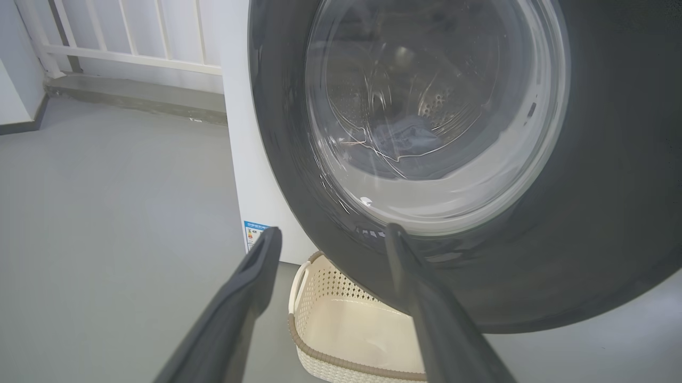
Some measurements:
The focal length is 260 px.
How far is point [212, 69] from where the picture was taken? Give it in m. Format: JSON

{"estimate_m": 1.004}

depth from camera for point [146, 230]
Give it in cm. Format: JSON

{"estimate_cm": 64.9}

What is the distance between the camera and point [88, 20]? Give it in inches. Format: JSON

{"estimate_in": 39.6}

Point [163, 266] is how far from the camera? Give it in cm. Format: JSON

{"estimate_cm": 57.5}

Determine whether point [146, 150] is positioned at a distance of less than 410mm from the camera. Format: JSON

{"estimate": false}

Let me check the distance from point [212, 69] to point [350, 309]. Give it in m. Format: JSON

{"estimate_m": 0.997}

